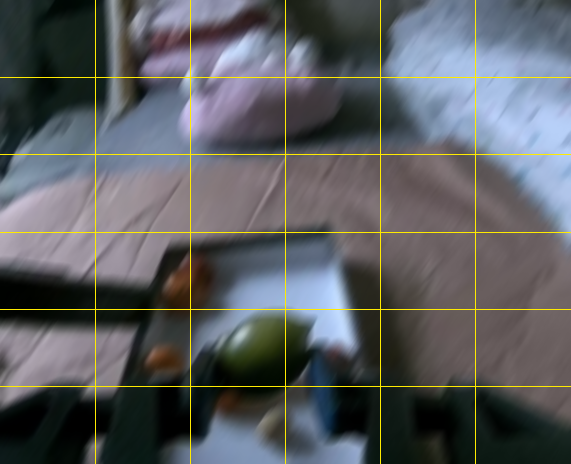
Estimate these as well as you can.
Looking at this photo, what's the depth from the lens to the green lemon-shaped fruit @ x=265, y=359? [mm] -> 134mm
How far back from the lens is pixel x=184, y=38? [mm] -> 1332mm
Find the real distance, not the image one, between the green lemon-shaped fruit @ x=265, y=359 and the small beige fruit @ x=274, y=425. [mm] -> 173mm
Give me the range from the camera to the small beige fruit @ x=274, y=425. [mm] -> 282mm
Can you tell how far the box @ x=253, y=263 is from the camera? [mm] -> 474mm
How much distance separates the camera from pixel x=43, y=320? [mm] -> 155mm
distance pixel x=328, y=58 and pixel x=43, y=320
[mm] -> 1586mm
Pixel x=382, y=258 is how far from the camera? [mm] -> 475mm
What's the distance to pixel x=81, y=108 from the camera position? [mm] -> 1559mm
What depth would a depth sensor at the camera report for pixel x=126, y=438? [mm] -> 66mm
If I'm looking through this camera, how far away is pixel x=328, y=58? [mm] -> 1568mm
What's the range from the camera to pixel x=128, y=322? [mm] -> 199mm
